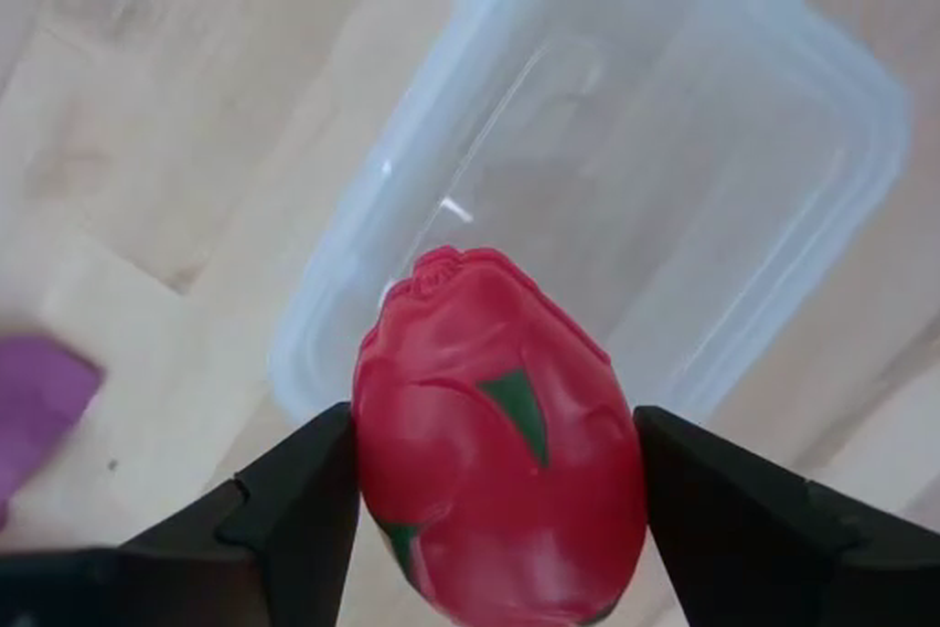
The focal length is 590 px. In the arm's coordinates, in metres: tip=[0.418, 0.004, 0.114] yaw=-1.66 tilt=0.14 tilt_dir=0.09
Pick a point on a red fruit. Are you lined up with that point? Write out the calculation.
Red fruit: at (496, 435)
Spot straight below the gripper: (509, 438)
Offset right in the image ~ -0.004 m
Offset up in the image ~ 0.010 m
Image right, in the arm's axes = (cos(yaw), sin(yaw)) = (cos(-1.66), sin(-1.66)) = (-0.089, -0.996)
Image up, in the arm's axes = (-sin(yaw), cos(yaw)) = (0.996, -0.089)
Move = offset right * image right + offset up * image up = -0.004 * (-0.089, -0.996) + 0.010 * (0.996, -0.089) = (0.010, 0.003) m
Target = tip + move = (0.418, 0.004) + (0.010, 0.003) = (0.428, 0.007) m
Distance to move = sqrt(0.010**2 + 0.003**2) = 0.010 m
Lined up (within 0.02 m)? 0.010 < 0.02, so yes
